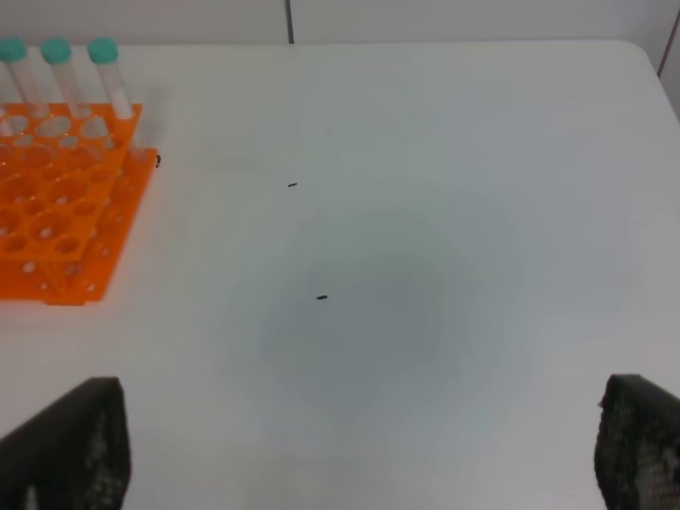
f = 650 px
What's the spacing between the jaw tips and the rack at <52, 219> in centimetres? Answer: 40.7 centimetres
